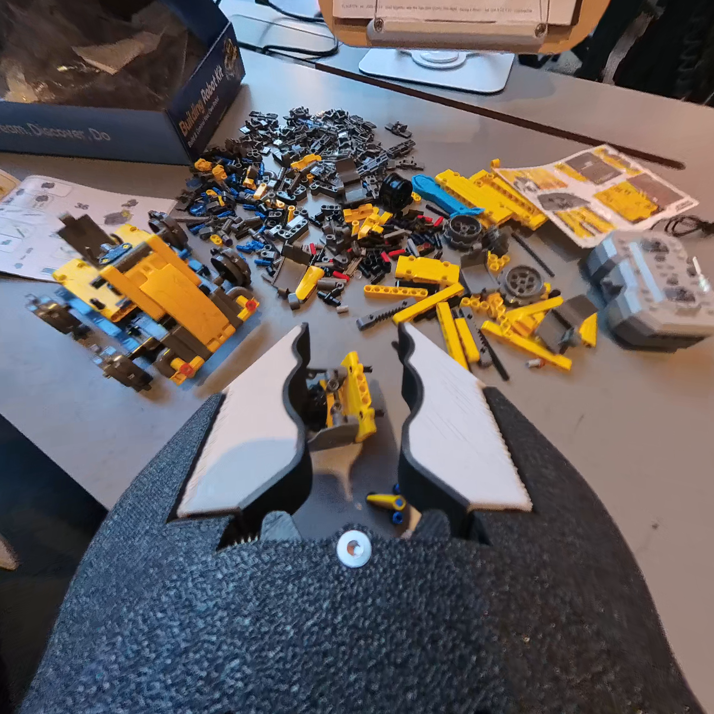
Input: What's the camera's distance to the spot at (585, 66)?
Output: 149.3 centimeters
Input: Depth check: is the grey controller at (656, 289) in front of the spot at (241, 426) from the camera's point of view?
Output: nope
Input: Work out how far the partly built yellow vehicle at (154, 293) is from the camera's viewpoint.
Output: 18.6 centimeters
Input: Say the depth of the instruction booklet at (23, 224).
Output: 29.7 centimeters
